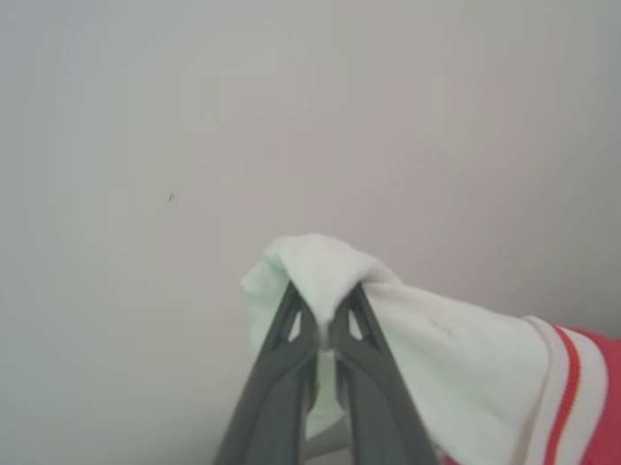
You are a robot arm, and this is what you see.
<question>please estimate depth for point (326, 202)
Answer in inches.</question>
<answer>Point (326, 202) lies at roughly 16.6 inches from the camera.</answer>
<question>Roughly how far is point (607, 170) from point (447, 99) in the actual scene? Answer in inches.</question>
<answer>Point (447, 99) lies at a distance from point (607, 170) of about 7.8 inches.</answer>
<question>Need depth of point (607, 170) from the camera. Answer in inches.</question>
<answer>The distance between the lens and point (607, 170) is 17.0 inches.</answer>
